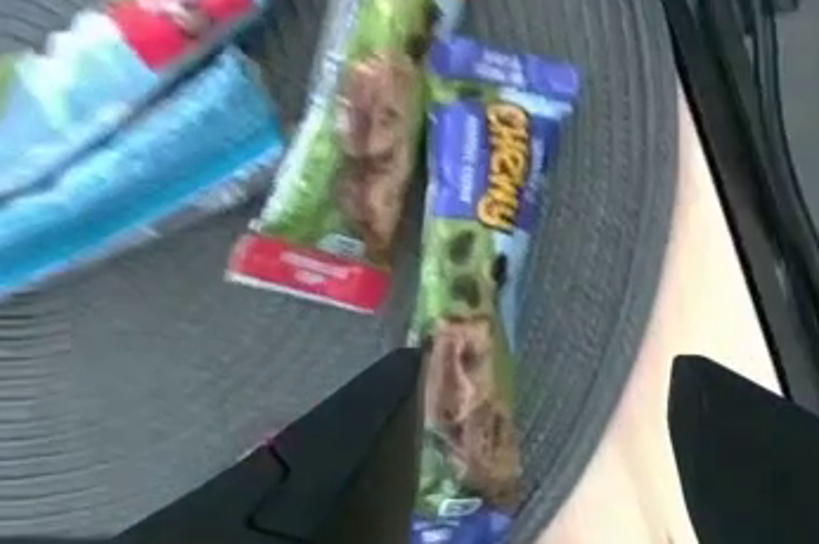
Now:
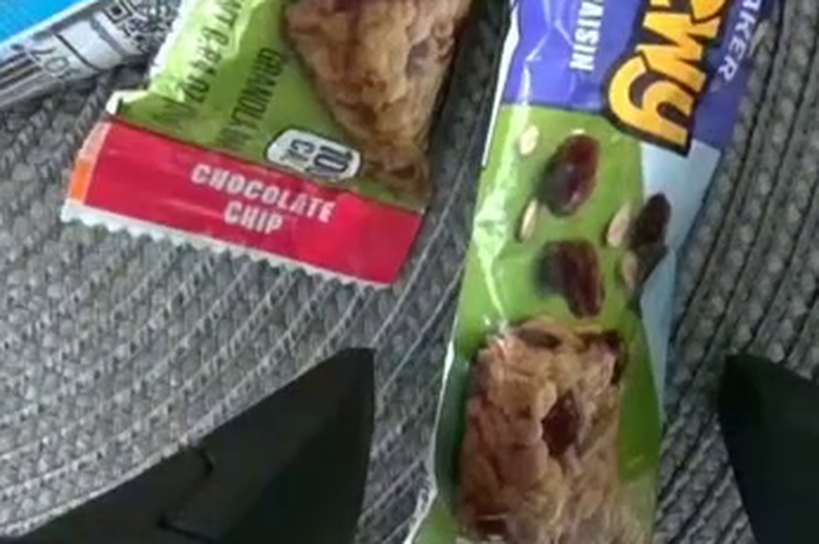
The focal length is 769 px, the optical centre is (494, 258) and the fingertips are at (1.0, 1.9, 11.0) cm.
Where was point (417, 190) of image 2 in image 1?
[387, 260]
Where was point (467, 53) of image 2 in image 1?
[410, 196]
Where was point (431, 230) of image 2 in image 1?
[394, 283]
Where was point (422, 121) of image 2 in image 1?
[391, 226]
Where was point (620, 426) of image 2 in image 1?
[494, 360]
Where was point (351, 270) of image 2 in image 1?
[354, 303]
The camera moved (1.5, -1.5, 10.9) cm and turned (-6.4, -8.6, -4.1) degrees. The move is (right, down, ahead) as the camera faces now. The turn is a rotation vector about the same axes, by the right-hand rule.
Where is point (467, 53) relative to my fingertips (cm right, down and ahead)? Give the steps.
Same point in image 1: (410, 196)
Lens distortion: small
Corrected for the turn = (410, 196) rotated by (6.4, 8.6, 4.1) degrees = (533, 107)
Disparity in x = 533 - 467 = 66 px
Pixels from centre = 533 - 494 = 39 px
Depth = (focal length * move right - pixels from centre * move ahead) / disparity = (769 * 1.5 - 39 * 10.9) / 66 = (1153.5 - 425.1) / 66 = 728.4 / 66 = 11.0 cm
Right of the camera = (x - centre x) * depth / focal length = (467 - 494) * 11.0 / 769 = -0.4 cm
Down from the camera = (y - centre y) * depth / focal length = (53 - 258) * 11.0 / 769 = -2.9 cm
From the fingertips = (right, down, depth) - fingertips = (-0.4, -2.9, 11.0) - (1.0, 1.9, 11.0) = (-1.4, -4.8, 0.0) cm
Would the fingertips close on that exact spot? no
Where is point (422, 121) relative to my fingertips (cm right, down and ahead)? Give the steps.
Same point in image 1: (391, 226)
Lens distortion: small
Corrected for the turn = (391, 226) rotated by (6.4, 8.6, 4.1) degrees = (512, 137)
Disparity in x = 512 - 422 = 90 px
Pixels from centre = 512 - 494 = 18 px
Depth = (focal length * move right - pixels from centre * move ahead) / disparity = (769 * 1.5 - 18 * 10.9) / 90 = (1153.5 - 196.2) / 90 = 957.3 / 90 = 10.6 cm
Right of the camera = (x - centre x) * depth / focal length = (422 - 494) * 10.6 / 769 = -1.0 cm
Down from the camera = (y - centre y) * depth / focal length = (121 - 258) * 10.6 / 769 = -1.9 cm
From the fingertips = (right, down, depth) - fingertips = (-1.0, -1.9, 10.6) - (1.0, 1.9, 11.0) = (-2.0, -3.8, -0.4) cm
Would the fingertips close on that exact spot? no
